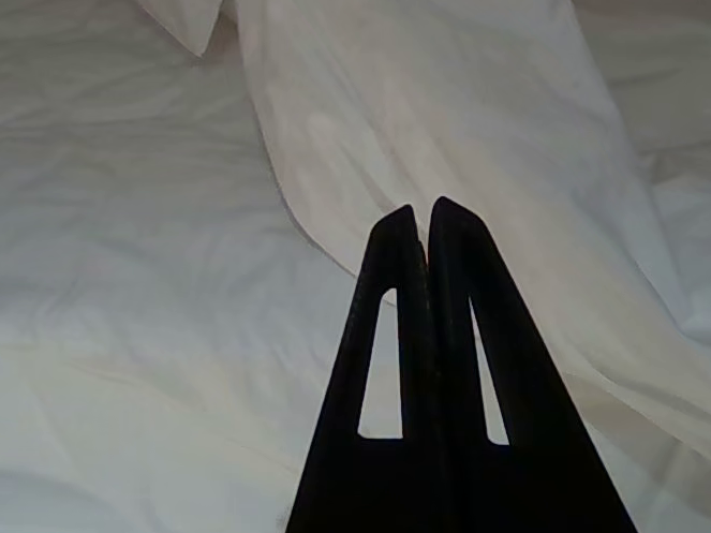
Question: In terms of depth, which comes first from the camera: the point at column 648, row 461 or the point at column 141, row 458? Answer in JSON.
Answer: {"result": "point at column 648, row 461"}

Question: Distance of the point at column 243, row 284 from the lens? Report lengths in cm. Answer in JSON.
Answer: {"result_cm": 44.6}

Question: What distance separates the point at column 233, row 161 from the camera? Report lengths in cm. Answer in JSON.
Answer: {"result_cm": 50.7}

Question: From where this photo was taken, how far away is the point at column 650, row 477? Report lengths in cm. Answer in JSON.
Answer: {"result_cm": 45.3}

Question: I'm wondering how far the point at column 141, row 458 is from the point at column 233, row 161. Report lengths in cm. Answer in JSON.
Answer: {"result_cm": 22.7}

